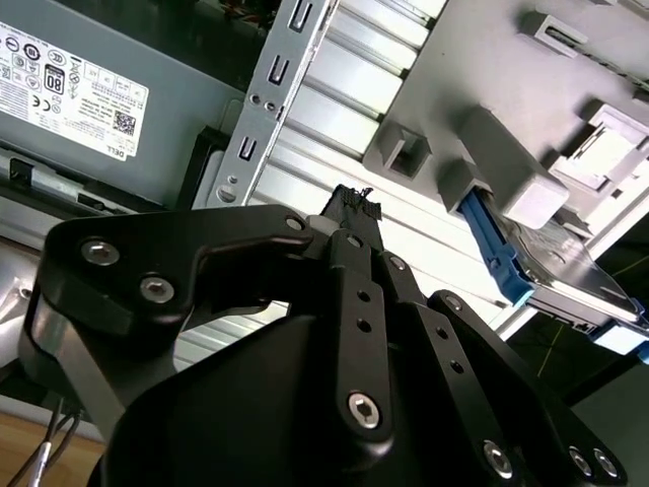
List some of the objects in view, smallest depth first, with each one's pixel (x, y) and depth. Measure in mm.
- gray plastic panel: [183, 99]; 186 mm
- hard drive: [568, 285]; 245 mm
- blue drive bracket: [623, 338]; 252 mm
- blue drive bracket: [499, 257]; 262 mm
- gray plastic panel: [476, 53]; 305 mm

